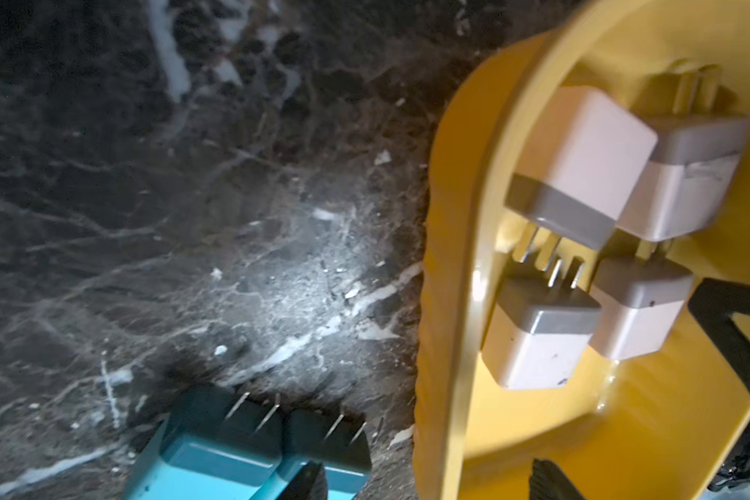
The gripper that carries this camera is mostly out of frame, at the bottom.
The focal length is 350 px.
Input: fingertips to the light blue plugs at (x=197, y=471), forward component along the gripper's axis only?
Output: 20 mm
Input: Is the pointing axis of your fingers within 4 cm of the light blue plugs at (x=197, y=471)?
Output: no
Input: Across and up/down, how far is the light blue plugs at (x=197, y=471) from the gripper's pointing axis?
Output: left 81 mm; down 25 mm
